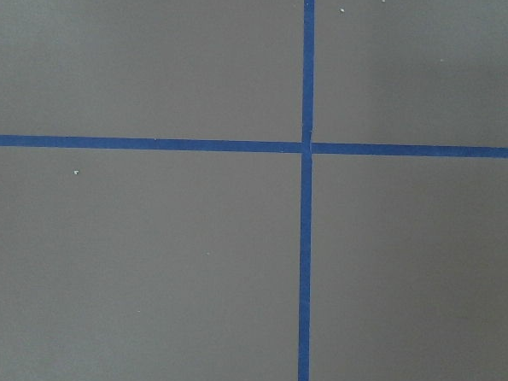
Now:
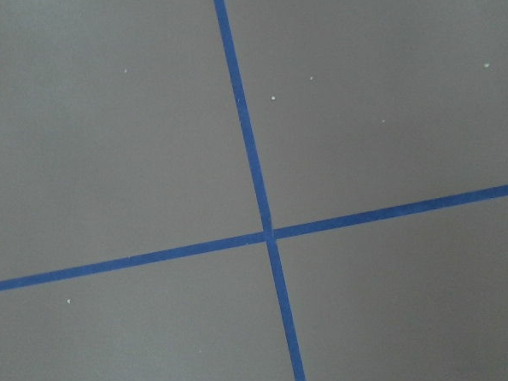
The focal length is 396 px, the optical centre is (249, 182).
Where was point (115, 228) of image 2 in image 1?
[147, 105]
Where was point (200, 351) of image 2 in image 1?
[208, 252]
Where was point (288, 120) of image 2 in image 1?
[351, 36]
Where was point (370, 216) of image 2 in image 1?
[410, 149]
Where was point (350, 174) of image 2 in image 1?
[400, 104]
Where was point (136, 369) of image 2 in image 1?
[134, 259]
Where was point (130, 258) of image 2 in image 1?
[155, 140]
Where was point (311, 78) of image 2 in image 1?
[383, 0]
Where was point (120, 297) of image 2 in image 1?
[135, 179]
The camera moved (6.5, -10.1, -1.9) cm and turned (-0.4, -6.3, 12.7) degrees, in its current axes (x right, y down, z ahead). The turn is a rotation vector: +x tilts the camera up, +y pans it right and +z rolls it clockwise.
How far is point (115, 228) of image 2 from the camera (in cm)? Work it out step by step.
In image 1: (147, 105)
Lens distortion: small
Corrected for the turn = (147, 105) rotated by (0.4, 6.3, -12.7) degrees = (178, 123)
Disparity in y = 123 - 228 = -105 px
Pixels from centre = 123 - 182 = -59 px
Depth = (focal length × move down - pixels from centre × move ahead) / disparity = (396 × (-10.1) - (-59) × (-1.9)) / (-105) = (-3999.6 - 112.1) / (-105) = -4111.7 / (-105) = 39.2 cm
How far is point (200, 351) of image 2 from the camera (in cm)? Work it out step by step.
In image 1: (208, 252)
Lens distortion: small
Corrected for the turn = (208, 252) rotated by (0.4, 6.3, -12.7) degrees = (267, 251)
Disparity in y = 251 - 351 = -100 px
Pixels from centre = 251 - 182 = 69 px
Depth = (focal length × move down - pixels from centre × move ahead) / disparity = (396 × (-10.1) - 69 × (-1.9)) / (-100) = (-3999.6 - (-131.1)) / (-100) = -3868.5 / (-100) = 38.7 cm
